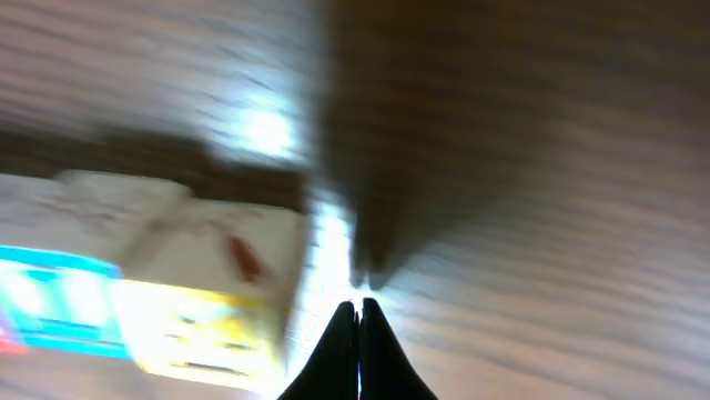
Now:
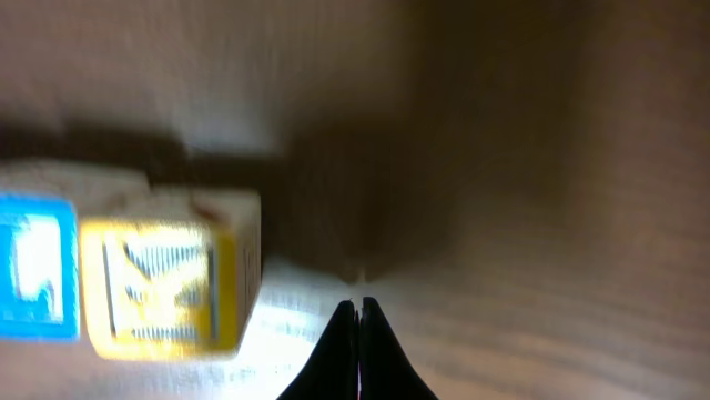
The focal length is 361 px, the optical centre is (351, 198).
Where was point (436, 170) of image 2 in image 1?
[505, 176]
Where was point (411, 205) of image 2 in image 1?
[469, 214]
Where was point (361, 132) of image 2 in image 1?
[410, 134]
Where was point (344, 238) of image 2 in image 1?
[390, 246]
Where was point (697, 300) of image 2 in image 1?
out of view
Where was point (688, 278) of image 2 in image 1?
out of view
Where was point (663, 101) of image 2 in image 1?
out of view
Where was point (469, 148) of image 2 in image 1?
[554, 149]
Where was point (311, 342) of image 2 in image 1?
hidden
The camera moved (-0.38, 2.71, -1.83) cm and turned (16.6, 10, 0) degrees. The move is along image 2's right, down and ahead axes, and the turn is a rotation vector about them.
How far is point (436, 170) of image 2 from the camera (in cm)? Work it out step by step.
In image 1: (505, 176)
Lens distortion: small
Corrected for the turn = (505, 176) rotated by (-16.6, -10, 0) degrees = (437, 281)
Disparity in y = 281 - 170 = 111 px
Pixels from centre = 281 - 198 = 83 px
Depth = (focal length * move down - pixels from centre * move ahead) / disparity = (361 * 2.71 - 83 * (-1.83)) / 111 = (978.31 - (-151.89)) / 111 = 1130.2 / 111 = 10.2 cm
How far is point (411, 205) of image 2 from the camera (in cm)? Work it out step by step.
In image 1: (469, 214)
Lens distortion: small
Corrected for the turn = (469, 214) rotated by (-16.6, -10, 0) degrees = (407, 321)
Disparity in y = 321 - 205 = 116 px
Pixels from centre = 321 - 198 = 123 px
Depth = (focal length * move down - pixels from centre * move ahead) / disparity = (361 * 2.71 - 123 * (-1.83)) / 116 = (978.31 - (-225.09)) / 116 = 1203.4 / 116 = 10.4 cm
